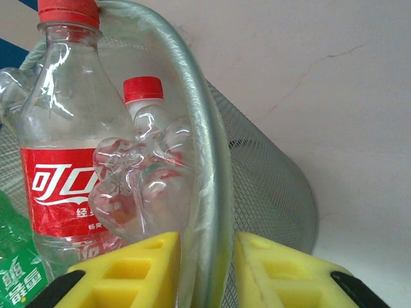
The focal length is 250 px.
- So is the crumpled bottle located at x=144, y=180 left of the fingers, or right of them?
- left
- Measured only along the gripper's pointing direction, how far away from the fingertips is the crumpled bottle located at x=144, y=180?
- ~5.3 centimetres
